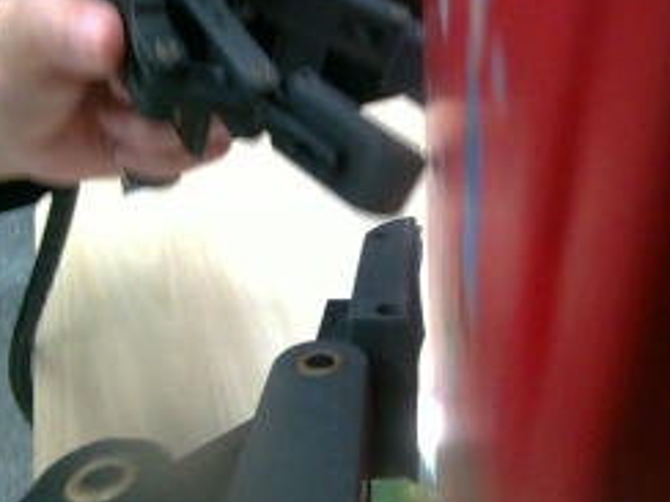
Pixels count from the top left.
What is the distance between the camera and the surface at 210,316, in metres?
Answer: Looks like 0.354 m.
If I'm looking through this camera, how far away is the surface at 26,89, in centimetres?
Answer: I'd estimate 21.2 cm.
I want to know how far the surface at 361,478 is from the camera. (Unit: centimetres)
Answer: Roughly 5.9 cm.
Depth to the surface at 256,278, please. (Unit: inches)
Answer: Estimated at 14.7 in.
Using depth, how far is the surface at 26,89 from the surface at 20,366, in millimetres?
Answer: They're about 189 mm apart.
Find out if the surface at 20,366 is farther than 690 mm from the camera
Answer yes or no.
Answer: no
